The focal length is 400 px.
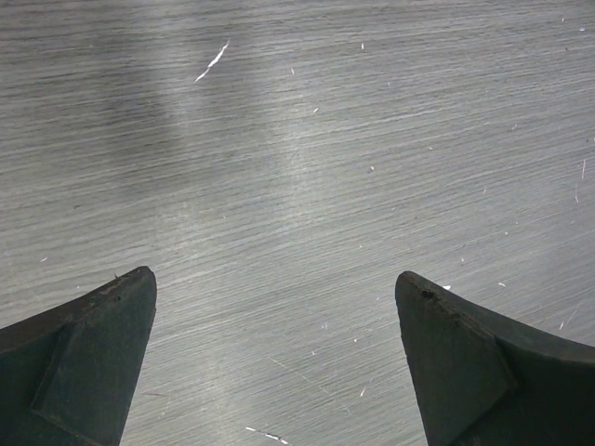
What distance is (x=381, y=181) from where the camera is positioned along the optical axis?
259mm

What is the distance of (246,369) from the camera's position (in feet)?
0.887

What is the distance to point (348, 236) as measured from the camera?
26.3cm

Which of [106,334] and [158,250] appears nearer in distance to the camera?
[106,334]

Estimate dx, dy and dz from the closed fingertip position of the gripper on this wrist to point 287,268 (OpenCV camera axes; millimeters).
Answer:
(2, 10, 104)

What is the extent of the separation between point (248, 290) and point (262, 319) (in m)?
0.025

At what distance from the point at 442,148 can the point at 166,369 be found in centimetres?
22.6

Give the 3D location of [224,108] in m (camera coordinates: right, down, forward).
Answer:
(-0.037, -0.058, 0.202)

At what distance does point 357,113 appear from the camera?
23.4 centimetres

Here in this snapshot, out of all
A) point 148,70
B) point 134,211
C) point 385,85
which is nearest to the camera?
point 148,70

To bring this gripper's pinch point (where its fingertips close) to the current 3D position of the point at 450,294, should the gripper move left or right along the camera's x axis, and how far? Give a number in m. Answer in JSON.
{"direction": "right", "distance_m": 0.051}

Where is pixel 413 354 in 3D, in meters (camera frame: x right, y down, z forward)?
(0.036, 0.042, 0.128)

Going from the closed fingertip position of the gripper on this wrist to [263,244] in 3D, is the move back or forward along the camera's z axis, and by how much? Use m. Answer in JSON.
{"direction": "forward", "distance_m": 0.091}

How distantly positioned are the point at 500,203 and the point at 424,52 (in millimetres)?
138

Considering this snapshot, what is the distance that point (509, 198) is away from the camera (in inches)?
12.33

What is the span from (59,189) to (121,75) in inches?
2.38

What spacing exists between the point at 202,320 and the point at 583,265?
0.363m

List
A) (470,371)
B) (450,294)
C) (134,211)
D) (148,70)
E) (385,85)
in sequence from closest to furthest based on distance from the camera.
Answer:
1. (470,371)
2. (450,294)
3. (148,70)
4. (134,211)
5. (385,85)

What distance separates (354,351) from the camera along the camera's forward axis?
30.6cm

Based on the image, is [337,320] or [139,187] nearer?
[139,187]

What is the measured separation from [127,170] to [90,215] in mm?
29

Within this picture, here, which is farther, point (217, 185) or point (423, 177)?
point (423, 177)

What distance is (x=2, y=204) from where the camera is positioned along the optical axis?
17.7 centimetres

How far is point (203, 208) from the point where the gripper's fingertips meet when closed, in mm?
84

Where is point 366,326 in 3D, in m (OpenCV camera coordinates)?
(0.051, 0.077, 0.302)

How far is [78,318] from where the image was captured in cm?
9.0

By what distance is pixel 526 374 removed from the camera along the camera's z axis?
0.070 metres
